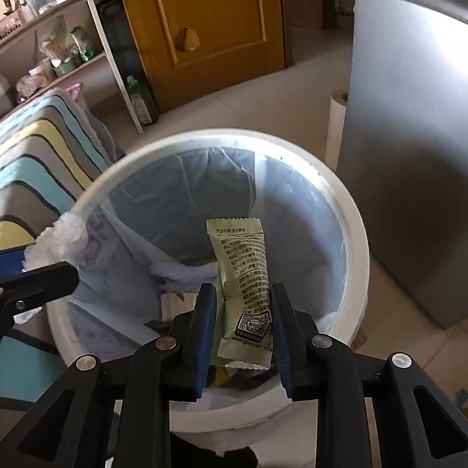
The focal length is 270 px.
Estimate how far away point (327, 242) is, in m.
0.20
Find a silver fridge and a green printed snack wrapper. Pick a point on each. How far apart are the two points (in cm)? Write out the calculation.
Silver fridge: at (462, 166), depth ~ 28.7 cm
Green printed snack wrapper: at (237, 241), depth ~ 13.1 cm
Offset across the image ~ 35.0 cm
Depth offset = 28.7 - 13.1 = 15.6 cm
Straight-line distance = sqrt(offset across the image**2 + depth offset**2) = sqrt(35.0**2 + 15.6**2) = 38.3 cm
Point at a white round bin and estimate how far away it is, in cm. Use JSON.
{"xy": [175, 182], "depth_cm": 27.0}
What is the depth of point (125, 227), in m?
0.26
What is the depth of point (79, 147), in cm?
38.2
